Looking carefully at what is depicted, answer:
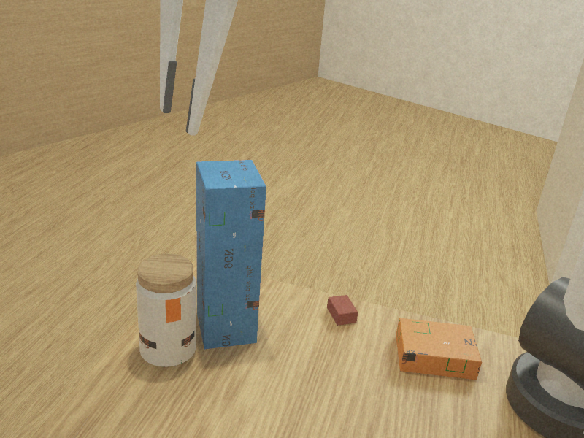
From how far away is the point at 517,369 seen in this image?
0.641 m

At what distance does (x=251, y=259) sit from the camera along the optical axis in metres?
0.638

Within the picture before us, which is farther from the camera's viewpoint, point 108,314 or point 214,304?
point 108,314

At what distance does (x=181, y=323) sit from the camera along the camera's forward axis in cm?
62.3

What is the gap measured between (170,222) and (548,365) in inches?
74.67

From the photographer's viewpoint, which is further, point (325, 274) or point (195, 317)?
point (325, 274)

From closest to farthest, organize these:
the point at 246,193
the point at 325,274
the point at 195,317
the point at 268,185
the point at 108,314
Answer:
the point at 246,193, the point at 195,317, the point at 108,314, the point at 325,274, the point at 268,185

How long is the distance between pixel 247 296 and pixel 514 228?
6.987 feet

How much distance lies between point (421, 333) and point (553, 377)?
5.94 inches

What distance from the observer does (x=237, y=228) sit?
61.4 cm

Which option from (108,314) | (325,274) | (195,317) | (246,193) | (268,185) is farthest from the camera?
(268,185)

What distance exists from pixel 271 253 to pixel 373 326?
57.18 inches

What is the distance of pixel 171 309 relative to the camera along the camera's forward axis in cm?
60.7

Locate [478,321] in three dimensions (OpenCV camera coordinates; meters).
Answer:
(0.616, 0.339, 1.908)

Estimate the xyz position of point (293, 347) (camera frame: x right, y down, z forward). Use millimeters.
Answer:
(1, 155, 697)

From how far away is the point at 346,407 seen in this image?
618 millimetres

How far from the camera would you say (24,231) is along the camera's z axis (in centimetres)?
218.7

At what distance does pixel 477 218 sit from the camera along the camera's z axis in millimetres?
2581

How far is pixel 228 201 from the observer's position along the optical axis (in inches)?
23.48

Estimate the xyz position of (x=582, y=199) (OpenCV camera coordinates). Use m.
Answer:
(0.980, -0.065, 1.951)

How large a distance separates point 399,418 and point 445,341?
0.121m

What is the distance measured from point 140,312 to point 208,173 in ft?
0.545

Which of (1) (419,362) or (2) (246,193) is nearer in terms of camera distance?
(2) (246,193)
